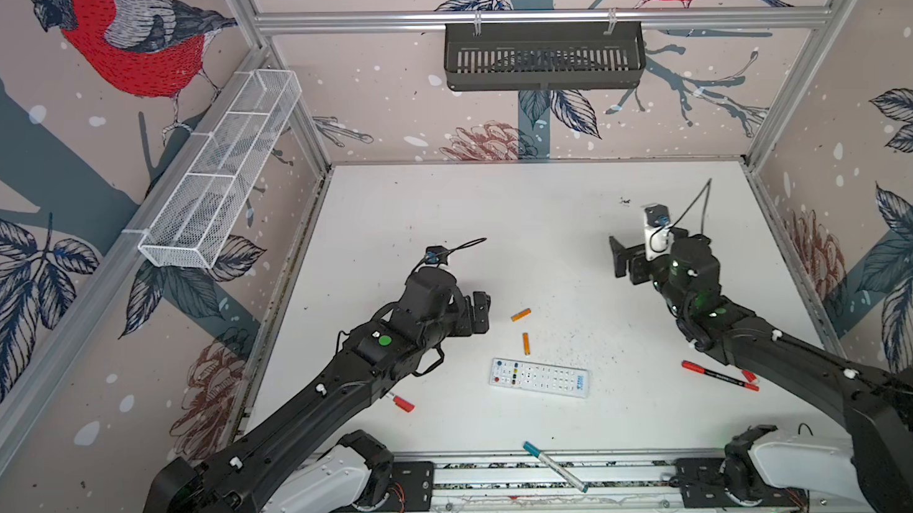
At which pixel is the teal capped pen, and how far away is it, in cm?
(526, 445), 78.7 cm
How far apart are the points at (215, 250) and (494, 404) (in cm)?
54.2
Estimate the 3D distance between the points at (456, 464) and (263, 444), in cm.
42.2
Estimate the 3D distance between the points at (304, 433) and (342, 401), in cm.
4.9
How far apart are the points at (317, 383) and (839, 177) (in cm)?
101.9
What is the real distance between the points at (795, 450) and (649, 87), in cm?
81.2
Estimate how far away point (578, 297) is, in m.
0.991
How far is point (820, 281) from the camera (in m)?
1.008
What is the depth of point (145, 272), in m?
0.704
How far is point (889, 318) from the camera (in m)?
0.812
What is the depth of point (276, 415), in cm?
47.4
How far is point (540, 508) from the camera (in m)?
0.731
